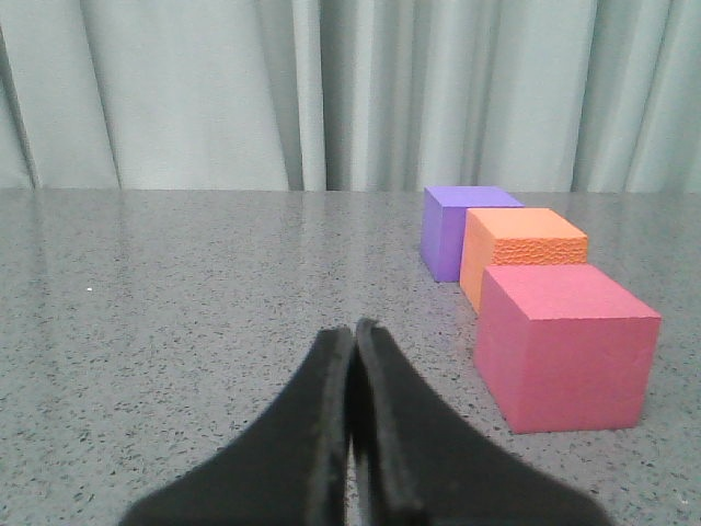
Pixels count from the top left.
Operator: Ranking pixel [437, 273] and pixel [96, 79] by distance from the camera, which comes out farther? Tell me briefly.
Robot: Pixel [96, 79] is farther.
Operator: Of pixel [355, 67] and pixel [146, 389], which is a longer way from the camera? Tell me briefly.
Robot: Pixel [355, 67].
Operator: What's the z-distance of pixel [100, 32] from the camera? Tell me briefly.
Robot: The camera is 58.5 centimeters from pixel [100, 32].
Operator: What's the as-the-crow-flies distance from pixel [437, 273] to pixel [288, 137]? Tell me briefly.
Robot: roughly 32.3 centimeters
Operator: What's the length of the vector from pixel [553, 146] to pixel [100, 32]? Tell me briefly.
Robot: That's roughly 53.4 centimeters.
Operator: If you measured straight from pixel [146, 389] to pixel [96, 79] with a ruler, what would you get? Tell me briefly.
Robot: Somewhere around 44.9 centimeters.
Operator: Camera-to-pixel [553, 146] range? Tell me briefly.
Robot: Looks like 65.7 centimeters.
Operator: camera to pixel [288, 137] distance pls
Tell me briefly.
Robot: Around 65.4 centimeters.
